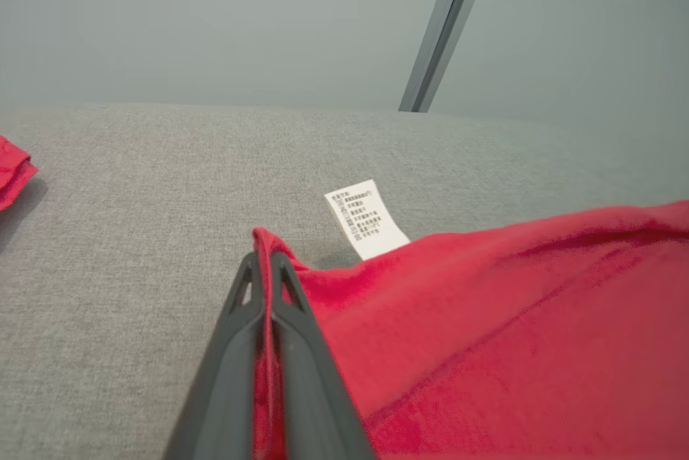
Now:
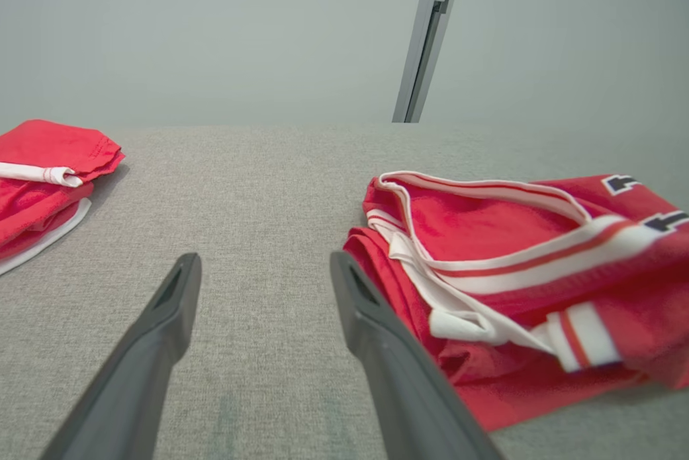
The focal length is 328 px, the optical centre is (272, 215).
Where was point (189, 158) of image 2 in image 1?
[147, 173]
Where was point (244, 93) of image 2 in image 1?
[225, 61]
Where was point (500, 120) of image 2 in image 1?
[514, 116]
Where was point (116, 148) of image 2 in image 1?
[20, 159]
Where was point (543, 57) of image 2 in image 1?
[573, 50]
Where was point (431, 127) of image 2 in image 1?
[478, 137]
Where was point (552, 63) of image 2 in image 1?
[582, 57]
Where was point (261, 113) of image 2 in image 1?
[245, 87]
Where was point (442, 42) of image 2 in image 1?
[469, 18]
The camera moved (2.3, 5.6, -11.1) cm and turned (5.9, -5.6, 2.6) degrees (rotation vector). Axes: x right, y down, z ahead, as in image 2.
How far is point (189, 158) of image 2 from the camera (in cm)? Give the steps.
Same point in image 1: (147, 173)
Lens distortion: small
Corrected for the turn = (147, 173) rotated by (-5.9, 5.6, -2.6) degrees = (182, 213)
Disparity in y = 213 − 158 = 55 px
Pixels from centre = 213 − 215 = -2 px
Depth = (focal length × move down − pixels from centre × move ahead) ÷ disparity = (328 × 5.6 − (-2) × (-11.1)) ÷ 55 = (1836.8 − 22.2) ÷ 55 = 1814.6 ÷ 55 = 33.0 cm
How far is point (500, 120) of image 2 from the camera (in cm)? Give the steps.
Same point in image 1: (514, 116)
Lens distortion: small
Corrected for the turn = (514, 116) rotated by (-5.9, 5.6, -2.6) degrees = (555, 133)
Disparity in x = 555 − 500 = 55 px
Pixels from centre = 555 − 272 = 283 px
Depth = (focal length × move right − pixels from centre × move ahead) ÷ disparity = (328 × 2.3 − 283 × (-11.1)) ÷ 55 = (754.4 − (-3141.3)) ÷ 55 = 3895.7 ÷ 55 = 70.8 cm
